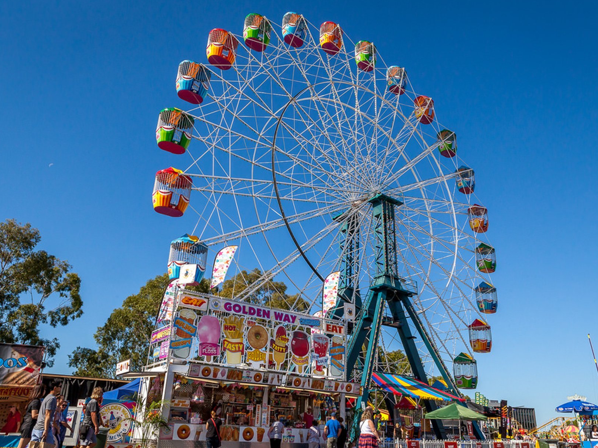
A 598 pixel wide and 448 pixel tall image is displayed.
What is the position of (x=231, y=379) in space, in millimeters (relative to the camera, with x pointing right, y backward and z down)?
(-1866, -14172, 4324)

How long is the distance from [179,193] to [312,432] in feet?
31.8

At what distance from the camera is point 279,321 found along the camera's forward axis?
16.3m

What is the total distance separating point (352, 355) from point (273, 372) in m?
9.26

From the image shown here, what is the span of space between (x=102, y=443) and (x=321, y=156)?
16.4 meters

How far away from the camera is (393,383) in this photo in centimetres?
2281

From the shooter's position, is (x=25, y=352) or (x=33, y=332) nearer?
(x=25, y=352)

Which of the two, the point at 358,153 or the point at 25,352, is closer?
the point at 25,352

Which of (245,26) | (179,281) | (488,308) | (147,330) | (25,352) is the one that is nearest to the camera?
(25,352)

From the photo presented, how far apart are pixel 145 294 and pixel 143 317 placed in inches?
58.3

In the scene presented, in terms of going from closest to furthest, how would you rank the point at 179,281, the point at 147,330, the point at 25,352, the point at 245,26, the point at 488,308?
the point at 25,352, the point at 179,281, the point at 245,26, the point at 488,308, the point at 147,330

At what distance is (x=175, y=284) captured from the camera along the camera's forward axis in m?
15.7

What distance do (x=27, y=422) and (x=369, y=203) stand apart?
1953cm

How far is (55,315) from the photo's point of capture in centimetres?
2875

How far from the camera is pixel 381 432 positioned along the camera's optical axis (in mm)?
19301

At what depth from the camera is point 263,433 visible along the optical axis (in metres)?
14.4

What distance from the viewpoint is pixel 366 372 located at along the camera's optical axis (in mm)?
21044

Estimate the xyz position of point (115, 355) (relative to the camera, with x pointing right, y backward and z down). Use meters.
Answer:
(-11.53, -32.41, 8.29)

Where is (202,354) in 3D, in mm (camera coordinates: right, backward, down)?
(-2735, -14496, 3707)

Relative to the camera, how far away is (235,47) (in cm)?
2149

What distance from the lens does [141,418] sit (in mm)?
13197

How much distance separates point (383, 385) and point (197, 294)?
11085 millimetres
